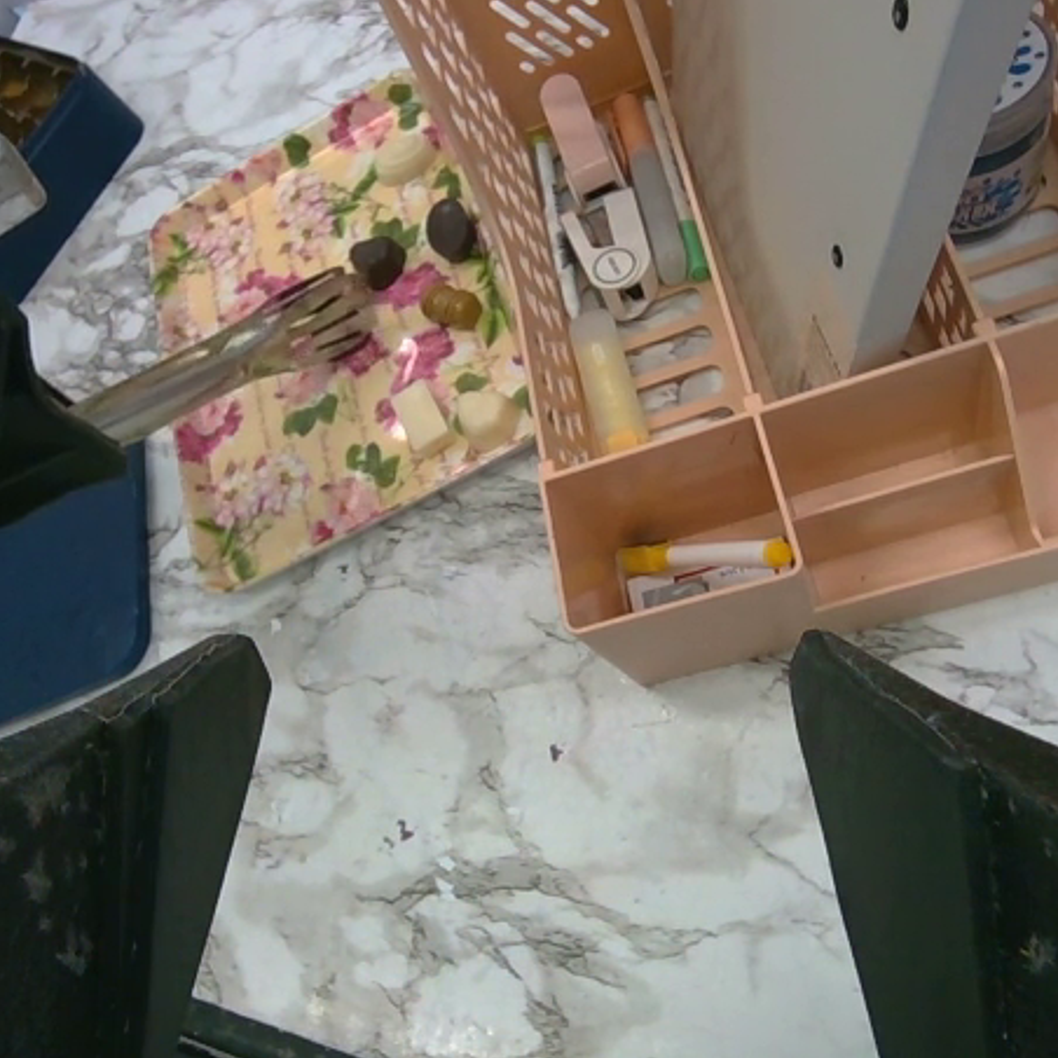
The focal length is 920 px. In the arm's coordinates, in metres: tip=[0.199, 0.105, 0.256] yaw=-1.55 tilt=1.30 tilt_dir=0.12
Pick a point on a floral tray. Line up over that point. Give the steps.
Floral tray: pixel (272, 471)
Going straight down, the gripper lands at: (766, 821)
Offset right in the picture: about -0.249 m
Offset up in the picture: about 0.199 m
Picture right, in the arm's axes = (cos(yaw), sin(yaw)) = (cos(-1.55), sin(-1.55)) = (0.021, -1.000)
Picture up, in the arm's axes = (-sin(yaw), cos(yaw)) = (1.000, 0.021)
Move = offset right * picture right + offset up * picture up = -0.249 * (0.021, -1.000) + 0.199 * (1.000, 0.021) = (0.194, 0.253) m
Goal = tip + move = (0.199, 0.105) + (0.194, 0.253) = (0.393, 0.358) m
Distance to move = sqrt(0.194^2 + 0.253^2) = 0.319 m
Lined up already (within 0.02 m)? 0.319 >= 0.02, so no
